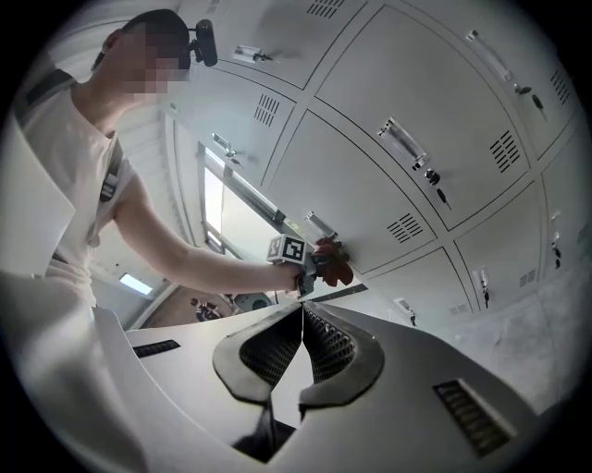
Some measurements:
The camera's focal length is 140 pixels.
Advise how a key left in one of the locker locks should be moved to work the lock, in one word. Turn
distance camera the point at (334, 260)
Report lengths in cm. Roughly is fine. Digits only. 37
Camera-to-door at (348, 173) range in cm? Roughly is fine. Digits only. 25
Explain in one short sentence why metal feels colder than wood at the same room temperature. Metal conducts heat away from your skin faster than wood does.
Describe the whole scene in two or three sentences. A person in a white top and a dark cap with a device attached to it stands beside a bank of pale grey lockers. The person's arm reaches toward the lockers, near a white cube with a black-and-white square marker and a reddish object. A pair of dark, textured gripper fingers is in the foreground, and the view is curved by a fisheye lens.
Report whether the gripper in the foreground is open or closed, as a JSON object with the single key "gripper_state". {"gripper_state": "closed"}
